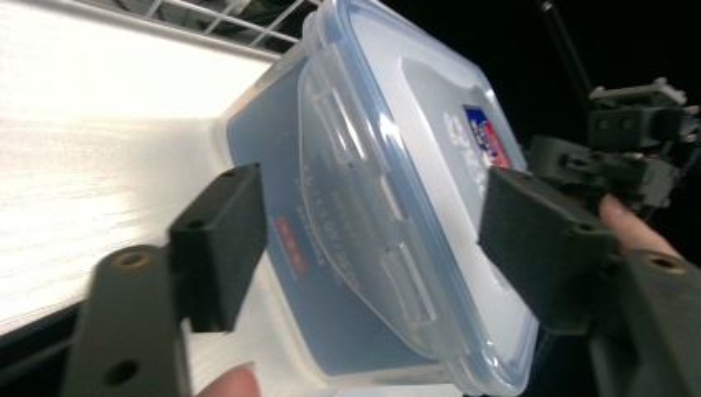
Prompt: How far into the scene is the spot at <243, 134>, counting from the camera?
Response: 0.117 m.

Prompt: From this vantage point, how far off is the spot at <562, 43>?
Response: 0.990 m.

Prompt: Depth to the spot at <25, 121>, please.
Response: 0.093 m.

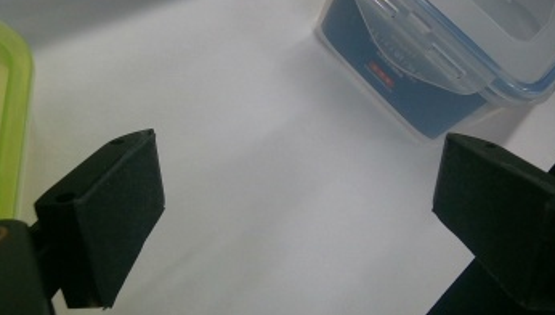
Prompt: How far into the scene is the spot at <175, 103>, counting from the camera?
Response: 0.184 m.

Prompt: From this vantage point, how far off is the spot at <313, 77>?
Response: 0.214 m.

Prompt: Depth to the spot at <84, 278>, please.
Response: 0.070 m.

